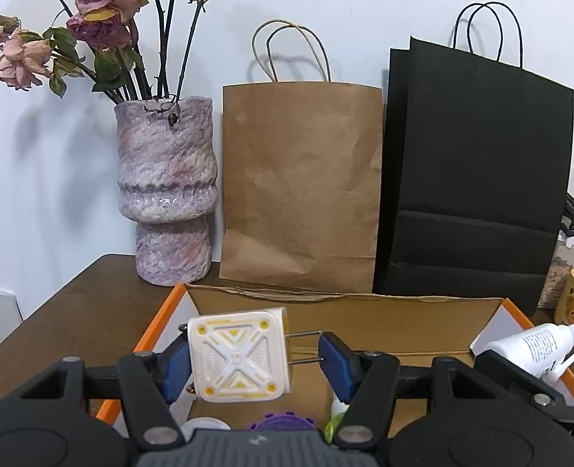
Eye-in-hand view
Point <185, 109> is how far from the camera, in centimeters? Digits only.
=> 34.3
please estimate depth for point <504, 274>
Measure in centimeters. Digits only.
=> 36.9
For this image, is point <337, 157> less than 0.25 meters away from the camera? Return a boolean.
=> false
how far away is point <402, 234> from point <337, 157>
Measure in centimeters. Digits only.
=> 12.0
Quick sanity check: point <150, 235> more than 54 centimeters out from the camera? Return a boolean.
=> false
